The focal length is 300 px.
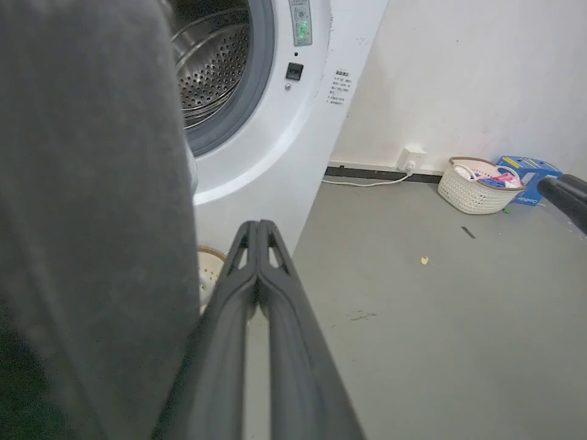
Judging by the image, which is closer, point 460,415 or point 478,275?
point 460,415

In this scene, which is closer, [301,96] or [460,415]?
[301,96]

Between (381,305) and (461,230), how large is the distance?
22.80 inches

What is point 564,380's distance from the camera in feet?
2.423

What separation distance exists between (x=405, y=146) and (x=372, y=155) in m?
0.145

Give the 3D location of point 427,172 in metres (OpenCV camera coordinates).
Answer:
(0.587, -0.211, 1.361)

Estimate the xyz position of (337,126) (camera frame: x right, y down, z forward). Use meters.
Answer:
(0.068, -0.146, 0.473)

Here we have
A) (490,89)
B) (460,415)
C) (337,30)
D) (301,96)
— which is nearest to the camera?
(337,30)

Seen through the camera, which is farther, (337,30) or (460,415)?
(460,415)

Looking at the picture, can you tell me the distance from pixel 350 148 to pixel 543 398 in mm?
899

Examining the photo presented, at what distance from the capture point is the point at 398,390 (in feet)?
2.035

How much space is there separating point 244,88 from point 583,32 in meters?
1.436

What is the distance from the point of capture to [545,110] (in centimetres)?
131.6

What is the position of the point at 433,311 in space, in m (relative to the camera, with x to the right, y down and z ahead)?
(0.362, 0.237, 0.809)

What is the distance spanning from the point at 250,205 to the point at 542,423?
29.68 inches

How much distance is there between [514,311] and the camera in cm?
88.0

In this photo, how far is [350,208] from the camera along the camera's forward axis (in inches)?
43.10

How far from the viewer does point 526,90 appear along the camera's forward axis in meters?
1.217

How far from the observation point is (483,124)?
127.2cm

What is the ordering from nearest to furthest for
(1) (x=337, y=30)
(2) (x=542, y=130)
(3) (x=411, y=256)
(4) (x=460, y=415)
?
(1) (x=337, y=30) → (4) (x=460, y=415) → (3) (x=411, y=256) → (2) (x=542, y=130)

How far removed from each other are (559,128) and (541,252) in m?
0.666

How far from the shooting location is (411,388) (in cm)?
62.8

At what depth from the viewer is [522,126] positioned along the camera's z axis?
133.8 cm
